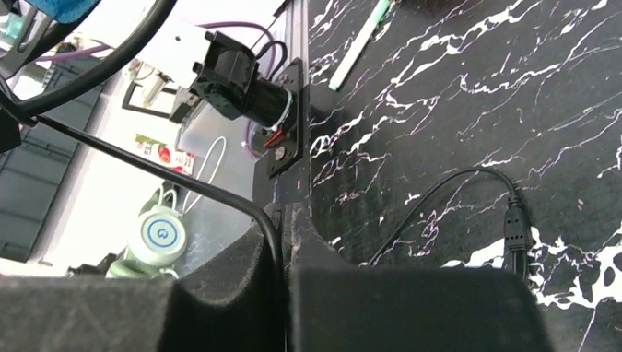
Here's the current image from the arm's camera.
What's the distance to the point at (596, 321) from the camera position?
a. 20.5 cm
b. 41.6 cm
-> a. 20.5 cm
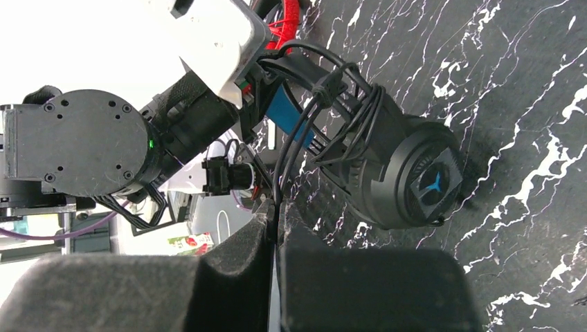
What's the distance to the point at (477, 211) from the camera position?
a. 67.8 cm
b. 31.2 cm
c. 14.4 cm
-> b. 31.2 cm
